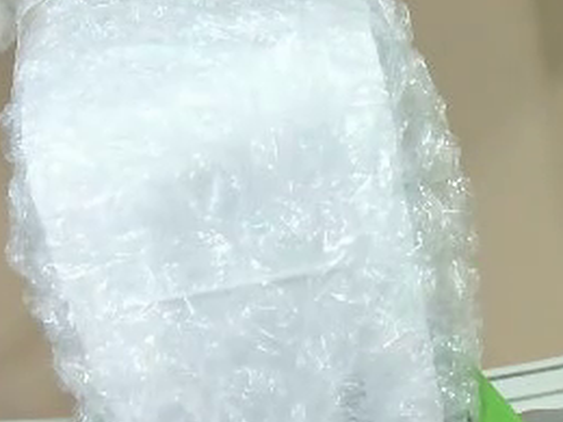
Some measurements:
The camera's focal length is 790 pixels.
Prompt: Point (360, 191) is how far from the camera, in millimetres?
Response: About 92 millimetres.

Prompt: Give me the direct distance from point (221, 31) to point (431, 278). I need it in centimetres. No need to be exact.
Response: Roughly 4 centimetres.

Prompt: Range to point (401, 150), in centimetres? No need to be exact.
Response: Approximately 9 centimetres.

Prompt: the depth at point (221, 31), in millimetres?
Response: Approximately 88 millimetres.

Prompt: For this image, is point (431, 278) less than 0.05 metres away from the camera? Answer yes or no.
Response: no

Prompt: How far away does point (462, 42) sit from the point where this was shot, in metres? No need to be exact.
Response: It's about 0.46 metres away.

